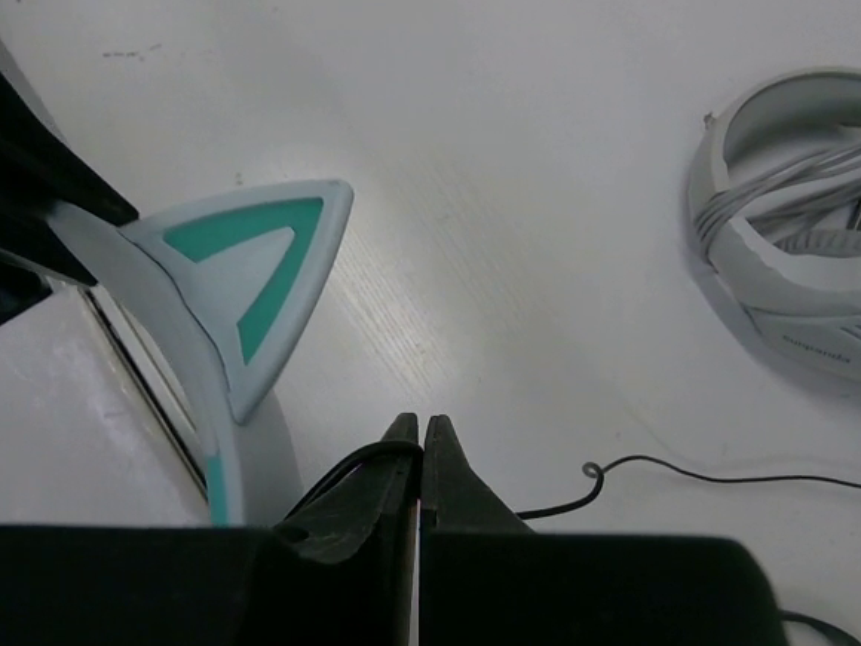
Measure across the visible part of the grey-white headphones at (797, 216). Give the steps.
Physical span ~ 19.2 cm
Opposite edges: (797, 73), (797, 360)
Span in pixels = 360 - 73 = 287 px
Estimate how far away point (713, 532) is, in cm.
37.3
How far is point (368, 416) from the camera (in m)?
0.373
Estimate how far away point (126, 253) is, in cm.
12.5
